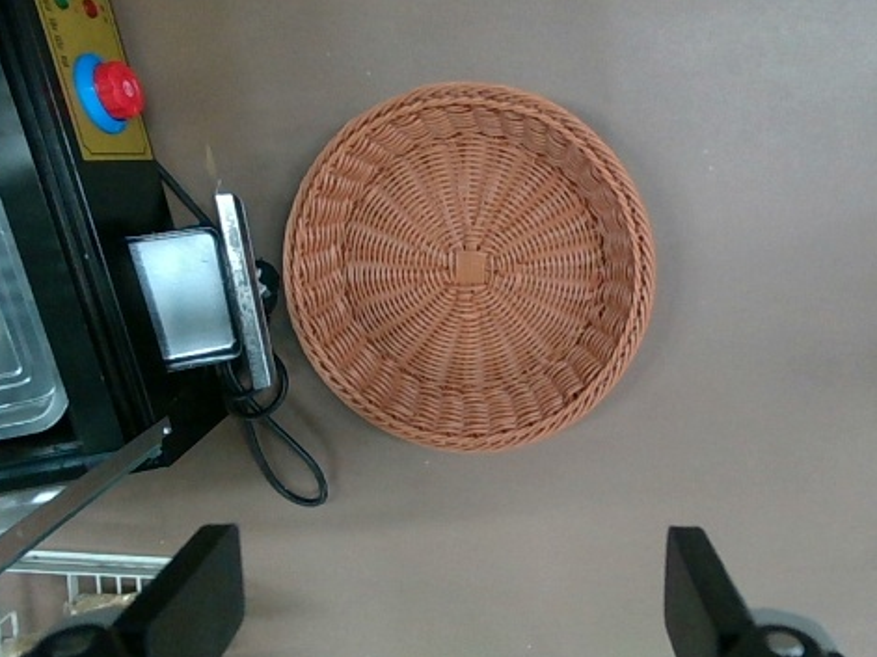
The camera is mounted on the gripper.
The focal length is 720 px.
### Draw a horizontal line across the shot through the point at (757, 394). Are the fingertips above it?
no

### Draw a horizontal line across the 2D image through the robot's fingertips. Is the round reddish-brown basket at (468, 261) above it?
yes

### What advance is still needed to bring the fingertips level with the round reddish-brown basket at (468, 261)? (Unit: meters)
0.446 m

